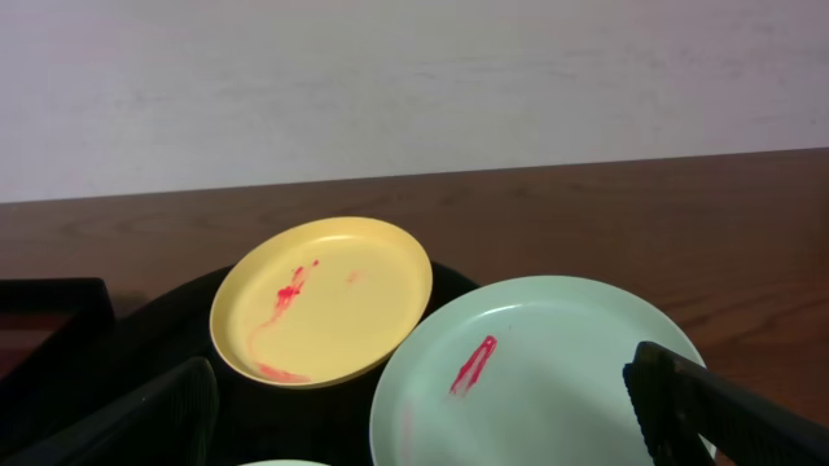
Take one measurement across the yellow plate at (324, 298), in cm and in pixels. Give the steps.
Real size ≈ 18.0 cm
Edges: (212, 334), (432, 271)
Apparent size = √((432 - 212)² + (334 - 271)²) = 229 px
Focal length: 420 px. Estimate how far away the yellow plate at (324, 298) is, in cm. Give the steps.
Depth = focal length · real size / apparent size = 420 · 18.0 / 229 = 33.0 cm
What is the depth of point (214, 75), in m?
0.539
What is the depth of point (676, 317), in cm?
32.7
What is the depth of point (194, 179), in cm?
62.6
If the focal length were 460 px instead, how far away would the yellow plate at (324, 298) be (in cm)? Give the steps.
Depth = focal length · real size / apparent size = 460 · 18.0 / 229 = 36.2 cm
